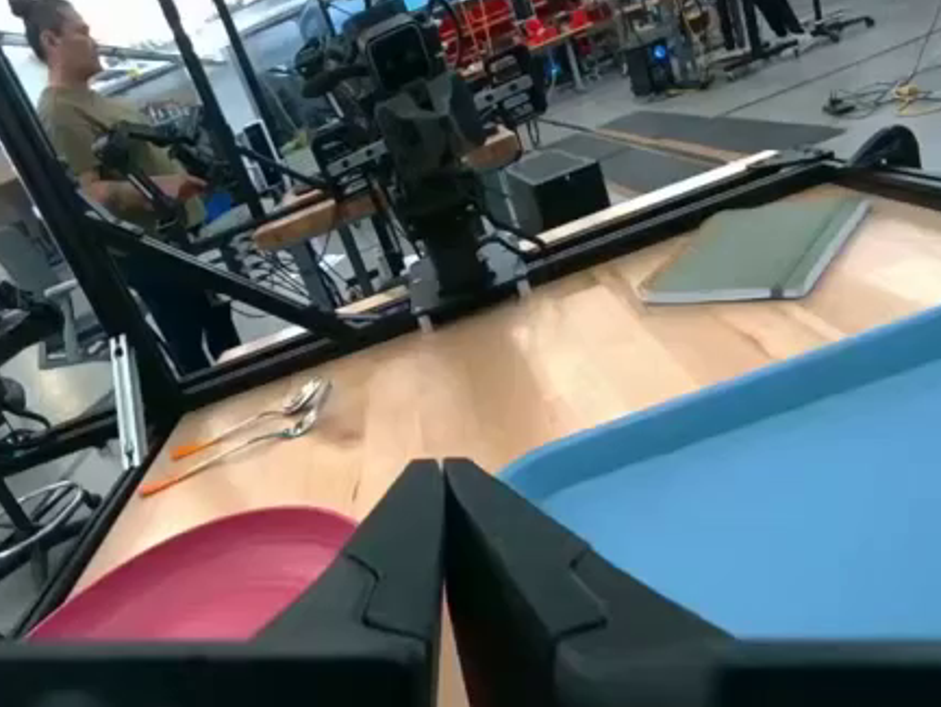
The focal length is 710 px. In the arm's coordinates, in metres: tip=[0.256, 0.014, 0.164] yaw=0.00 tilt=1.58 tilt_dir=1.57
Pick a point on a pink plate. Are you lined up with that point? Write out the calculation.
Pink plate: at (216, 581)
Going straight down, the gripper lands: below the picture
Error right in the picture ≈ -0.194 m
Error up in the picture ≈ 0.278 m
Picture right, in the arm's axes = (cos(yaw), sin(yaw)) = (cos(0.00), sin(0.00)) = (1.000, 0.000)
Picture up, in the arm's axes = (-sin(yaw), cos(yaw)) = (0.000, 1.000)
Move = error right × picture right + error up × picture up = -0.194 × (1.000, 0.000) + 0.278 × (0.000, 1.000) = (-0.194, 0.278) m
Target = tip + move = (0.256, 0.014) + (-0.194, 0.278) = (0.062, 0.292) m
Length of the move = √((-0.194)² + 0.278²) = 0.339 m
Lined up (within 0.02 m)? 0.339 ≥ 0.02, so no
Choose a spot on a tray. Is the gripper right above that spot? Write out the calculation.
Tray: at (837, 499)
Going straight down, the gripper lands: below the picture
Error right in the picture ≈ 0.139 m
Error up in the picture ≈ 0.184 m
Picture right, in the arm's axes = (cos(yaw), sin(yaw)) = (cos(0.00), sin(0.00)) = (1.000, 0.000)
Picture up, in the arm's axes = (-sin(yaw), cos(yaw)) = (0.000, 1.000)
Move = error right × picture right + error up × picture up = 0.139 × (1.000, 0.000) + 0.184 × (0.000, 1.000) = (0.139, 0.184) m
Target = tip + move = (0.256, 0.014) + (0.139, 0.184) = (0.395, 0.198) m
Length of the move = √(0.139² + 0.184²) = 0.231 m
Lined up (within 0.02 m)? 0.231 ≥ 0.02, so no
